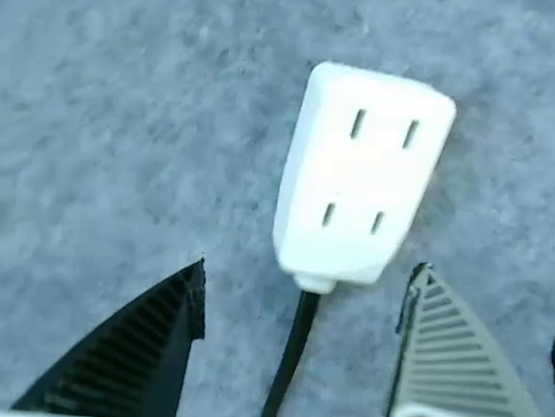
[request] What's the biggest dimension of the white two-outlet socket at <359, 174> in mm? No need to be exact. Return JSON.
[reply] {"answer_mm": 59}
[request] How far away from the viewer does the white two-outlet socket at <359, 174> sit in mm? No need to be exact. Return JSON.
[reply] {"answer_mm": 112}
[request] Tell me if the white two-outlet socket at <359, 174> would slide into a 78 millimetres opening without touching the sides. Return JSON.
[reply] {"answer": true}
